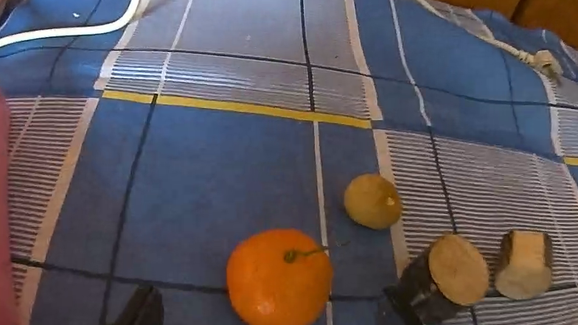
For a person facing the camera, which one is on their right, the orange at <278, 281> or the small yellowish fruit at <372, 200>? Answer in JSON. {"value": "the orange"}
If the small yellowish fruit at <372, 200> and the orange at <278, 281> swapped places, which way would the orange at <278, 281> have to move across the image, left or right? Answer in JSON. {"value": "right"}
